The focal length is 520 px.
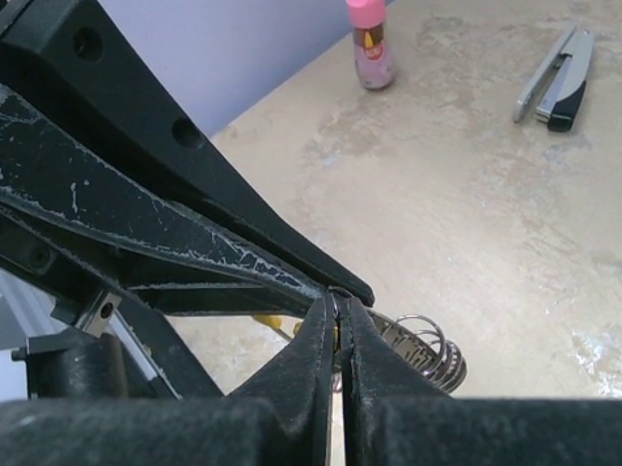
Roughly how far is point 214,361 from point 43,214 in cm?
41.2

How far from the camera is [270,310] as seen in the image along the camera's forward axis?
17.7cm

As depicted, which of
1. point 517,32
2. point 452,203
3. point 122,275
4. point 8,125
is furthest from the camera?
point 517,32

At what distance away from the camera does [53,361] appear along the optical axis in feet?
1.232

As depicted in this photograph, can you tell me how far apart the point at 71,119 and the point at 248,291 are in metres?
0.073

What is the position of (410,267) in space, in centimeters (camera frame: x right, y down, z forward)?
(10.1, 3.5, 51.4)

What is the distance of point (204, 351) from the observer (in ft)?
1.705

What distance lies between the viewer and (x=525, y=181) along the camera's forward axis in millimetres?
536

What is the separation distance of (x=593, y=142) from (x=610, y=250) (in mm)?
136

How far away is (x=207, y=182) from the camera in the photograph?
5.84 inches

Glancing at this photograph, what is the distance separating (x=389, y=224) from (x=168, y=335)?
10.31 inches

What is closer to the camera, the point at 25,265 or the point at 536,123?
the point at 25,265

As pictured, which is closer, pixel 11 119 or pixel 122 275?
pixel 11 119

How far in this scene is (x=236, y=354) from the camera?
51.0 centimetres

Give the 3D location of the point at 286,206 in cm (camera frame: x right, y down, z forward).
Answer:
(-2.8, -3.0, 59.5)

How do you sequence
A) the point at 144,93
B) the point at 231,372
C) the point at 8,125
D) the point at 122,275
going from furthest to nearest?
1. the point at 231,372
2. the point at 122,275
3. the point at 144,93
4. the point at 8,125

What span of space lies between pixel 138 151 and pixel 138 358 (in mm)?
440

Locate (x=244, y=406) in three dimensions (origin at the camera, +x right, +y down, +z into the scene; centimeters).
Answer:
(-0.5, 1.2, 3.6)

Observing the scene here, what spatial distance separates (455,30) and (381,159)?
0.235 metres

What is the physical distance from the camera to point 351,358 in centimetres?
9.6

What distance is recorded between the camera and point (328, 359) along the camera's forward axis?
0.320ft

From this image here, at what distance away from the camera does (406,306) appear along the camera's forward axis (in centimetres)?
49.2
